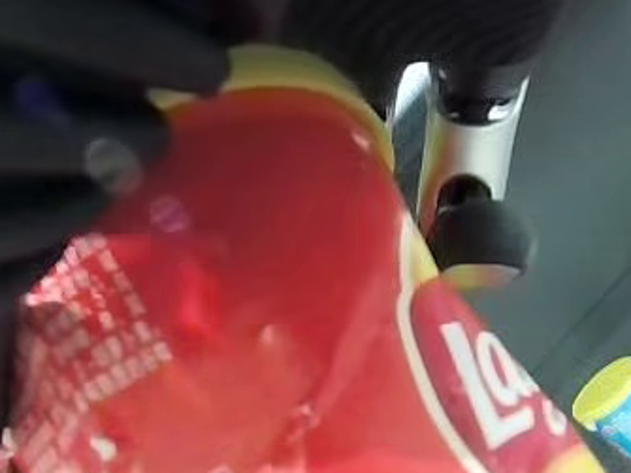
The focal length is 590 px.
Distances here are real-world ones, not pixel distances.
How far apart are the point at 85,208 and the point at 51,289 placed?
0.073ft

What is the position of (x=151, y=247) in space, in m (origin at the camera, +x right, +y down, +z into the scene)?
(-0.021, 0.002, 0.077)

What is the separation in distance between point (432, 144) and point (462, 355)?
64 millimetres

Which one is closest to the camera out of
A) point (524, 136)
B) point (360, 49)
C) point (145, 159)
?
point (145, 159)

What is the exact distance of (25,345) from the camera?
78 millimetres

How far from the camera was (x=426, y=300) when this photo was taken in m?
0.073

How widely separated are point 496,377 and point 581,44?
0.631 meters

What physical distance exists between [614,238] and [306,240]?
651 millimetres

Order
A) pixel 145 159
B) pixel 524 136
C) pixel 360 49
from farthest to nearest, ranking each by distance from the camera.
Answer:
pixel 524 136 > pixel 360 49 > pixel 145 159

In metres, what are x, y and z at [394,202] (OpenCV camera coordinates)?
(0.010, -0.004, 0.079)

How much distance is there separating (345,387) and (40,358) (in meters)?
0.041

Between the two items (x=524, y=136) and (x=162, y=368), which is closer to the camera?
(x=162, y=368)

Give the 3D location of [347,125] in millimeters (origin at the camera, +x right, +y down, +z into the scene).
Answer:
(4, -15, 84)

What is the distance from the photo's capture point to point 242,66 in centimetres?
8.2

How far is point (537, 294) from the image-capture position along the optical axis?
0.641m

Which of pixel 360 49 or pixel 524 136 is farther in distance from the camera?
pixel 524 136

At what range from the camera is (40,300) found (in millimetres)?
78

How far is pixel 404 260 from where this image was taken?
75 mm

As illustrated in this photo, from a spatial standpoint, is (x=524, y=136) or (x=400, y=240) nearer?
(x=400, y=240)

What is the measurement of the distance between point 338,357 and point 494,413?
0.064 feet

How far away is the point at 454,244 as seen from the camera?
0.121 m

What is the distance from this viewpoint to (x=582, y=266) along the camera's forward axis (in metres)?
0.643

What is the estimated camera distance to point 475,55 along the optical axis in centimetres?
9.0
